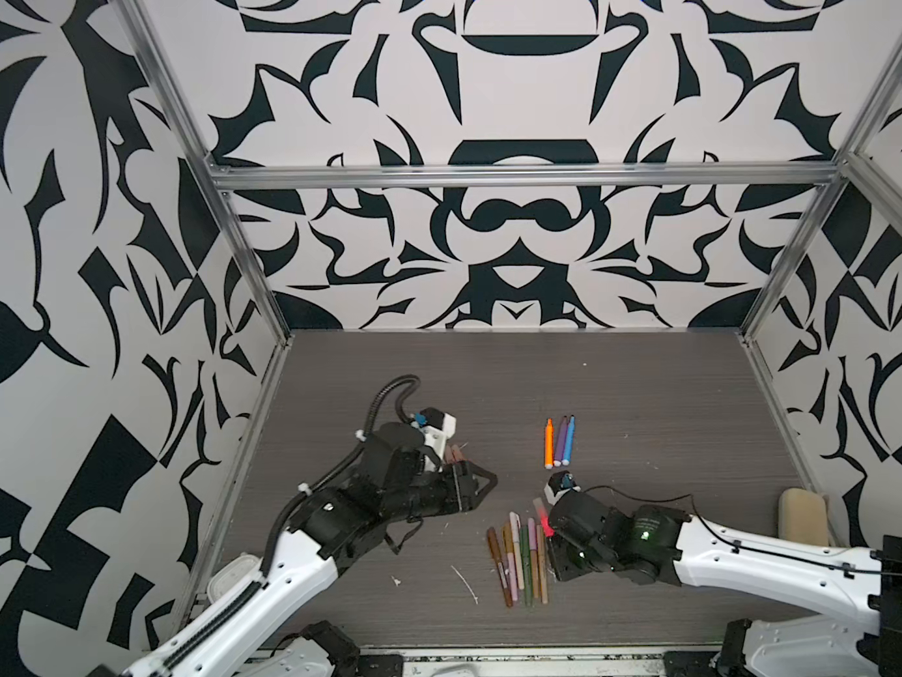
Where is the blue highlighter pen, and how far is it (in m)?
(570, 433), 1.029 m
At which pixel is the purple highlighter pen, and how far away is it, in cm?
(560, 442), 101.6 cm
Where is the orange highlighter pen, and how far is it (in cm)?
(549, 425), 104.6 cm
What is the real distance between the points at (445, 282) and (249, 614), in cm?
84.4
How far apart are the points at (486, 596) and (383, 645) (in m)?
0.180
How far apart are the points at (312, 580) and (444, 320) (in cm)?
83.6
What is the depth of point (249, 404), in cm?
115.2
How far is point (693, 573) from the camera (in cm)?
52.8
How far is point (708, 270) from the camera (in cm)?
114.8
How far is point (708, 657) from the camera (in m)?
0.768
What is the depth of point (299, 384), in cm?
116.2
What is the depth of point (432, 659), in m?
0.783
